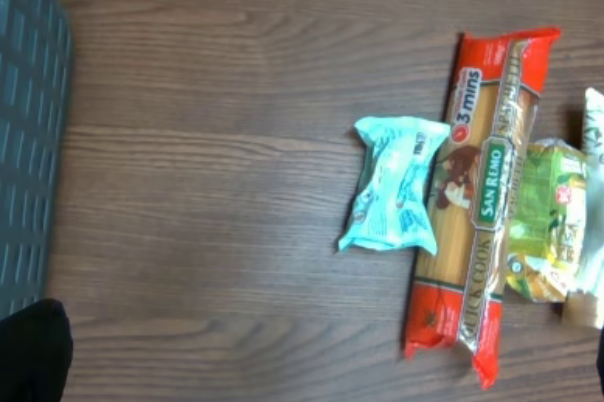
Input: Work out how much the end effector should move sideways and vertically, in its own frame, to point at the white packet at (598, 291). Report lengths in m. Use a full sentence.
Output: In gripper coordinates, pointing the fingers straight at the white packet at (598, 291) calls for a shift of 0.225 m right and 0.216 m down.
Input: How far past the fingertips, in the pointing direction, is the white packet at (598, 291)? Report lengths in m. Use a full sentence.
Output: Ignoring sideways offset, the white packet at (598, 291) is ahead of the fingertips along the gripper's axis by 0.252 m.
